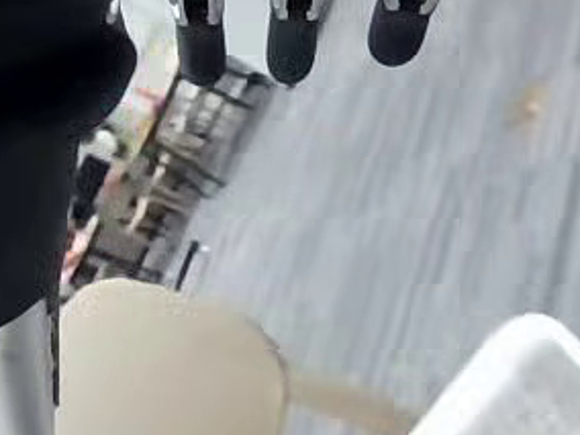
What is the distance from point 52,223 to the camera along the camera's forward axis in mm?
60

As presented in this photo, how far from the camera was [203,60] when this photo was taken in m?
0.155

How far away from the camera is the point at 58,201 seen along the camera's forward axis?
0.059 m

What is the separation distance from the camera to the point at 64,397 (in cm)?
47.0

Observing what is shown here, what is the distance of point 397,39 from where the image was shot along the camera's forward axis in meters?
0.174

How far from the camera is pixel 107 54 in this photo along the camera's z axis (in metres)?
0.056

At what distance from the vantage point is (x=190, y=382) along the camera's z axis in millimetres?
450

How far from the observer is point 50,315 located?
6.3 cm
